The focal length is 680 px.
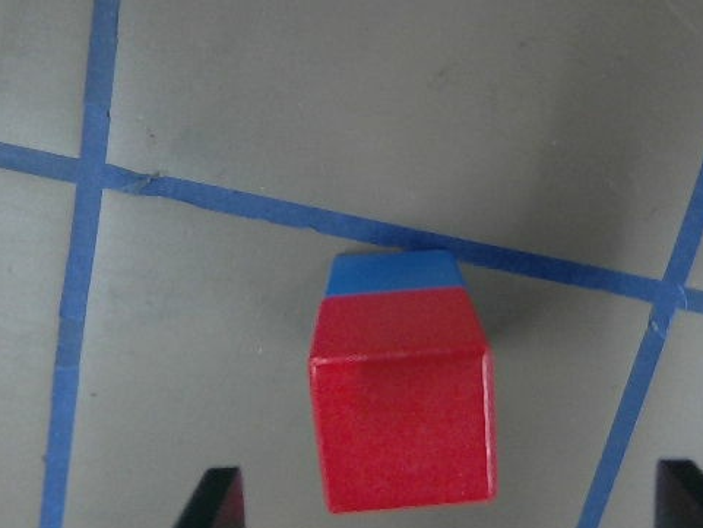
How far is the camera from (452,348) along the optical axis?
18.3cm

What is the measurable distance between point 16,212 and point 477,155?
0.591 ft

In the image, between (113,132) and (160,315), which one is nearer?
(113,132)

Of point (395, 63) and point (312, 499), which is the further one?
point (312, 499)

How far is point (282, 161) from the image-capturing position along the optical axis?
263 millimetres

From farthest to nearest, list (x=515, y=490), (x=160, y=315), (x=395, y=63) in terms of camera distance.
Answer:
(x=515, y=490)
(x=160, y=315)
(x=395, y=63)

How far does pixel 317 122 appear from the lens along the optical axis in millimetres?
258

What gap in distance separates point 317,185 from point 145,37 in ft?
0.271

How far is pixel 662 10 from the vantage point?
0.789 ft

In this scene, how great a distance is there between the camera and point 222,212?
270mm

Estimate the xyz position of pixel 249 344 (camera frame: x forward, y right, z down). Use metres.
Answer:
(0.286, -0.042, 0.033)

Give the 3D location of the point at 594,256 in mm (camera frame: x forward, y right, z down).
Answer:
(270, 98, -3)

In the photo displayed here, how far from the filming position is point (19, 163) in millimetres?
266

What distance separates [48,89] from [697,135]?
24.7 cm

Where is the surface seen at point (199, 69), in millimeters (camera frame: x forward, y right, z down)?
(253, -56, -72)

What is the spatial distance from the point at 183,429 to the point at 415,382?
0.493ft

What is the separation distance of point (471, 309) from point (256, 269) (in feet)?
0.335

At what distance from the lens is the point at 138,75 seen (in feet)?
0.835

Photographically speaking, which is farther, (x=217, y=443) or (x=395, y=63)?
(x=217, y=443)

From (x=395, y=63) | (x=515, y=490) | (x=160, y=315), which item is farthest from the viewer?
(x=515, y=490)

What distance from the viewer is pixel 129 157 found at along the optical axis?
0.867ft

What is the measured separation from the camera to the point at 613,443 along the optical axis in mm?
295

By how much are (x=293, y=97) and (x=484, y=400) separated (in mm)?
135
